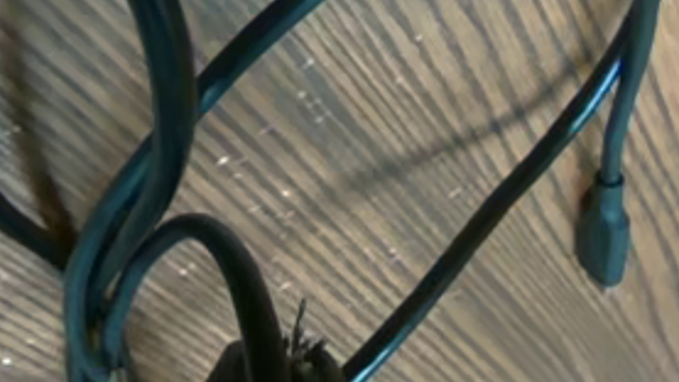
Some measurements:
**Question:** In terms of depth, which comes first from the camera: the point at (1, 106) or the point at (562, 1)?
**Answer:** point at (1, 106)

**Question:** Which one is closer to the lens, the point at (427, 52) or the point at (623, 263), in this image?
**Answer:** point at (427, 52)

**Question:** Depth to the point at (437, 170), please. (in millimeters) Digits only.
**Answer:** 174

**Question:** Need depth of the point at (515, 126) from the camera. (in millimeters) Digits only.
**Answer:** 174

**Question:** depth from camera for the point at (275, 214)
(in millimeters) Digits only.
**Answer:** 166

